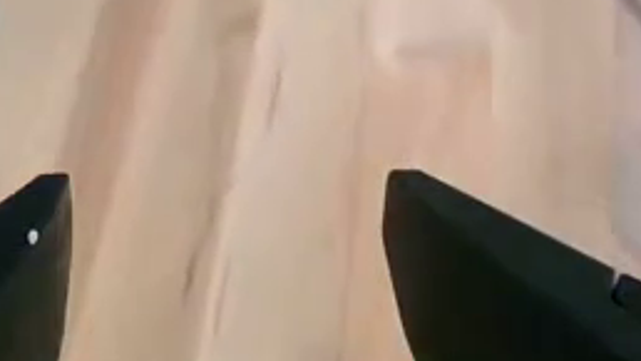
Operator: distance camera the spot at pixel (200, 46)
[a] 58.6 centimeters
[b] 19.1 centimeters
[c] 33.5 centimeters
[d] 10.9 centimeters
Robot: c
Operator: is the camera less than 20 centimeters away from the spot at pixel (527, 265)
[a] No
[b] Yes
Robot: b
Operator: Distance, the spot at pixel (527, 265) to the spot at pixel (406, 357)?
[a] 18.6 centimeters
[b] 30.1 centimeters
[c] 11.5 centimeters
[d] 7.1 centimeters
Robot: a
